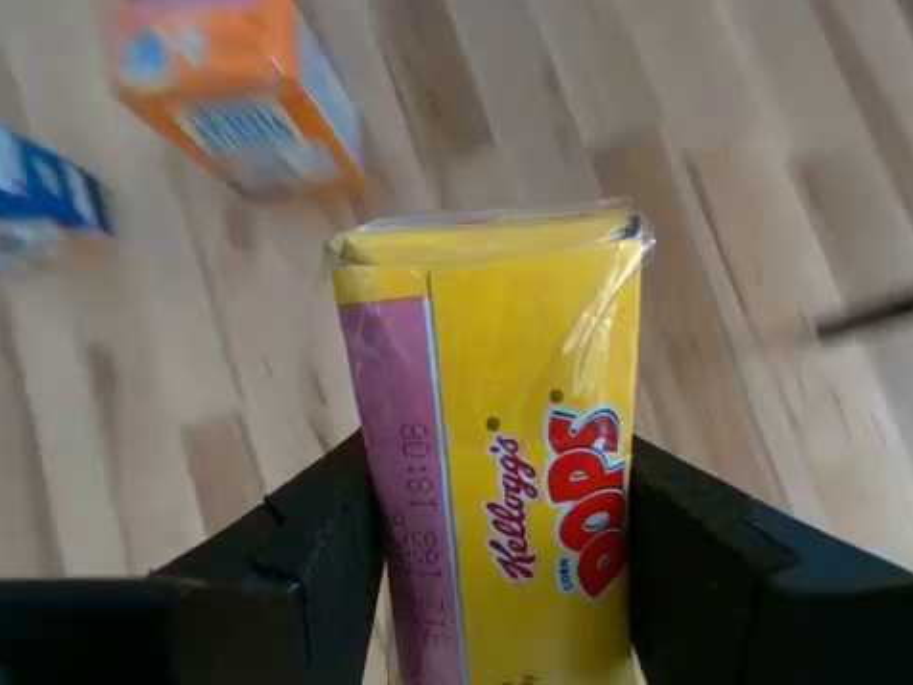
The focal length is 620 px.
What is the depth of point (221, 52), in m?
0.24
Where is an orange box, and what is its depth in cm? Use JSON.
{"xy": [223, 73], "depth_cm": 23.8}
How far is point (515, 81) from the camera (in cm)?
34.6
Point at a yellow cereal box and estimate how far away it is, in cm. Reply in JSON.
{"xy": [488, 298], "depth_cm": 7.6}
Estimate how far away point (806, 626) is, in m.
0.05
